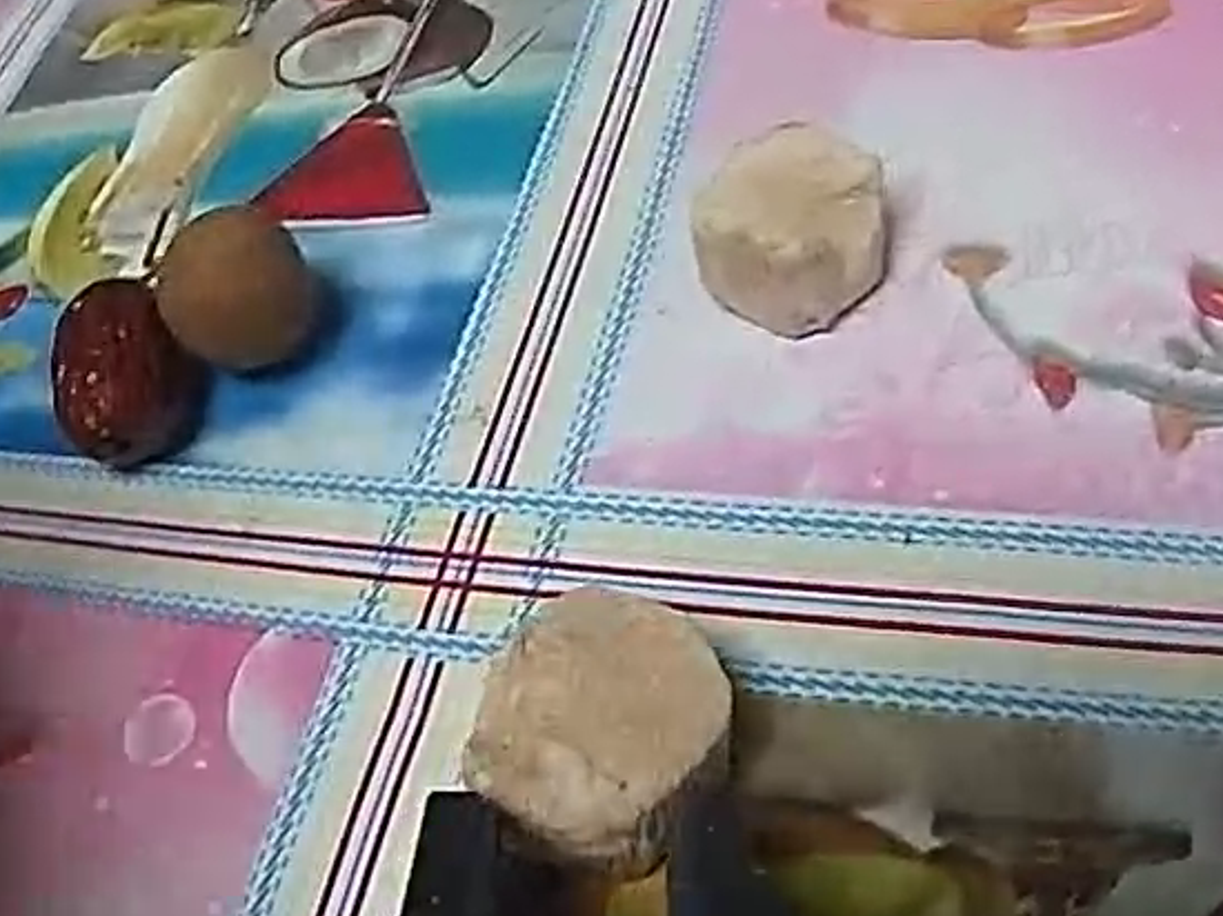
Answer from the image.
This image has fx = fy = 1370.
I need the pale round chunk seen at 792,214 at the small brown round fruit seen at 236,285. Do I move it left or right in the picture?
left
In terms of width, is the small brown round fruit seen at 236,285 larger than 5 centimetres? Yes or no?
no
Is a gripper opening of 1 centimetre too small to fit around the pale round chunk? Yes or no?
yes
